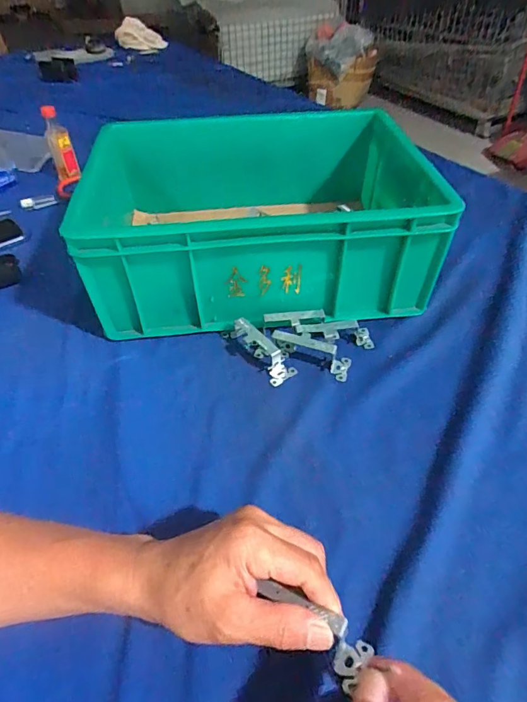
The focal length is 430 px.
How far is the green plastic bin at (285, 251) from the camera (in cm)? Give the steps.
Opposite edges: (61, 236), (463, 203)
Actual size: about 53.4 cm
Size in pixels = sqrt((463 - 61)^2 + (236 - 203)^2) = 403 px
Depth = focal length * actual size / size in pixels = 430 * 53.4 / 403 = 57.0 cm
